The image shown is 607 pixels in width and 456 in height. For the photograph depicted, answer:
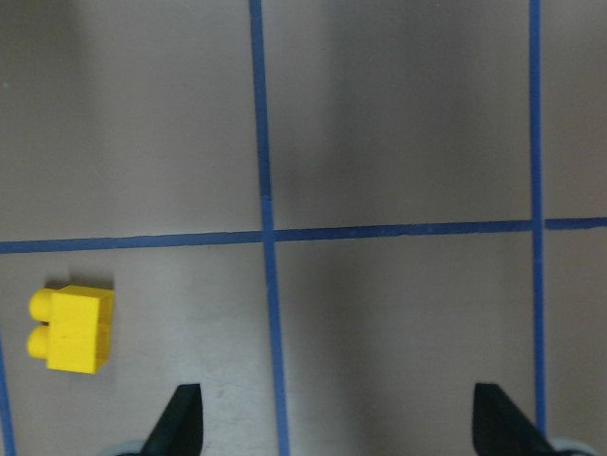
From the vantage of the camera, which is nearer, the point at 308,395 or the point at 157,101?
the point at 157,101

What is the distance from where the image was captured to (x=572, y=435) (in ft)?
1.309

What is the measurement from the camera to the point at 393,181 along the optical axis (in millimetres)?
376

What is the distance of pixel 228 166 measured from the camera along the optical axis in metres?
0.370

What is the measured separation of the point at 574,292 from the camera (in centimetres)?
38.9

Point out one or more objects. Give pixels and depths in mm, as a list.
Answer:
- yellow block (73, 328): 352 mm

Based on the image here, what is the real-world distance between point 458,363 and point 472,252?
0.098m

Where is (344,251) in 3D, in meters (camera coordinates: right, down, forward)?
(0.035, 0.020, 0.378)

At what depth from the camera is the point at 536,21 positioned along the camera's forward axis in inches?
14.55

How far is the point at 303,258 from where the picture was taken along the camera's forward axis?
37.7cm

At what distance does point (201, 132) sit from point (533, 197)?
0.940 feet

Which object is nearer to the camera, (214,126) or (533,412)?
(214,126)

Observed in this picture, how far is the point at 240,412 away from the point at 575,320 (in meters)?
0.305

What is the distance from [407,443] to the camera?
1.292 feet

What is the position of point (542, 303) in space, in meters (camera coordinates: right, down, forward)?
(0.209, 0.066, 0.389)

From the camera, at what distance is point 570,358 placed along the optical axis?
1.290 feet

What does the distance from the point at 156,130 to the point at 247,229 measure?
109 mm
